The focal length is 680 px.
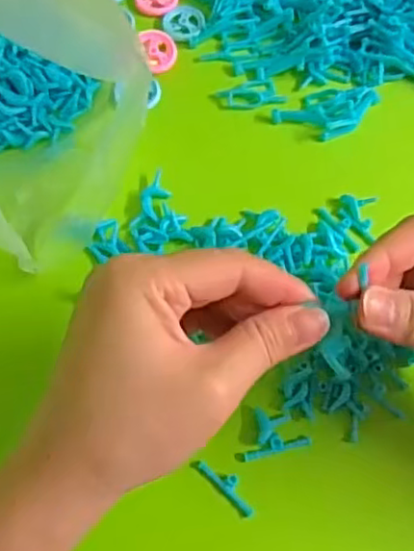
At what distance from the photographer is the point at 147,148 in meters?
0.405

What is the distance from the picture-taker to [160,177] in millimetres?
395

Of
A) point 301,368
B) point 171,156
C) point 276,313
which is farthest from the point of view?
point 171,156

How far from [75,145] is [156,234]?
77 mm

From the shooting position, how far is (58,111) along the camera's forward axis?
410 mm

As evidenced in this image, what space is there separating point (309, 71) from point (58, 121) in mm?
161

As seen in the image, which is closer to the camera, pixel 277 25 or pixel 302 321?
pixel 302 321

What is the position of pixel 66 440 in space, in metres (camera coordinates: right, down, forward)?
(-0.049, 0.058, 0.243)

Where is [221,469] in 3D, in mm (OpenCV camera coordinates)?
(7, 93, 334)

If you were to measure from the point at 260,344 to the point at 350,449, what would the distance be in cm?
10.8

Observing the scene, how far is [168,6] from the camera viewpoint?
17.62 inches

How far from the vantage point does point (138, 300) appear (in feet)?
0.816

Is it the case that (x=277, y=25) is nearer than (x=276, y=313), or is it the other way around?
(x=276, y=313)

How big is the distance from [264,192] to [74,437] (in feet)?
0.666

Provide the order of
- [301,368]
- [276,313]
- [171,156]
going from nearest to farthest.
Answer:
[276,313], [301,368], [171,156]

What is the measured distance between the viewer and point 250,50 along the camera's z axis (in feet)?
1.417

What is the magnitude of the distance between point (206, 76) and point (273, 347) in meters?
0.226

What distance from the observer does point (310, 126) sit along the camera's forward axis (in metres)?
0.412

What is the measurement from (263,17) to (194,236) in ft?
0.543

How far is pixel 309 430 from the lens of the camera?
1.121 ft

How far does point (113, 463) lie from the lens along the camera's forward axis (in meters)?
0.238

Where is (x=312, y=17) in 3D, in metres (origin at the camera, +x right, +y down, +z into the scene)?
(0.069, -0.168, 0.427)

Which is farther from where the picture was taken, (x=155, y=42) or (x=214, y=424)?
(x=155, y=42)
